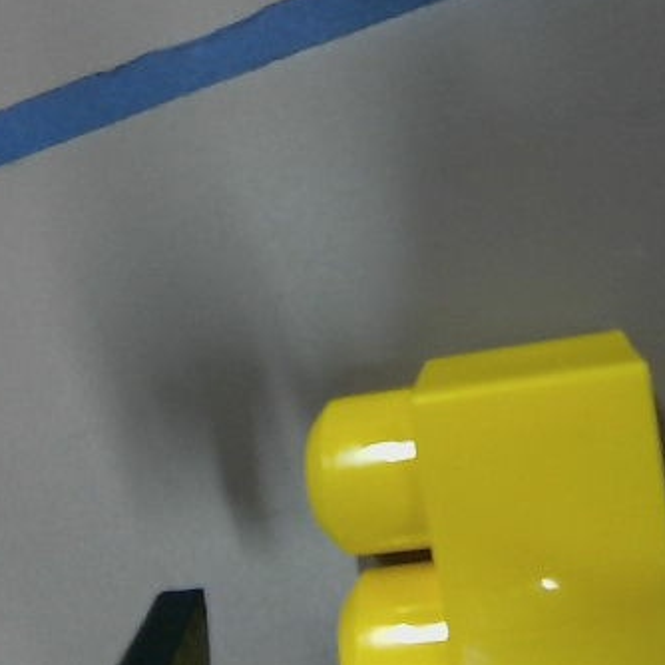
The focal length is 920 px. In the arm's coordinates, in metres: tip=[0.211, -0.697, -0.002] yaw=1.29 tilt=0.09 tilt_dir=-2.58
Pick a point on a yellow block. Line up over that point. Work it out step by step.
Yellow block: at (548, 550)
Where the gripper would land: (495, 597)
Offset right in the image ≈ 0.008 m
Offset up in the image ≈ 0.019 m
Image right, in the arm's axes = (cos(yaw), sin(yaw)) = (cos(1.29), sin(1.29)) = (0.277, 0.961)
Image up, in the arm's axes = (-sin(yaw), cos(yaw)) = (-0.961, 0.277)
Move = offset right · image right + offset up · image up = 0.008 · (0.277, 0.961) + 0.019 · (-0.961, 0.277) = (-0.016, 0.013) m
Goal = tip + move = (0.211, -0.697) + (-0.016, 0.013) = (0.195, -0.684) m
Distance to move = √((-0.016)² + 0.013²) = 0.021 m
Lined up to begin with (within 0.02 m)? 0.021 ≥ 0.02, so no
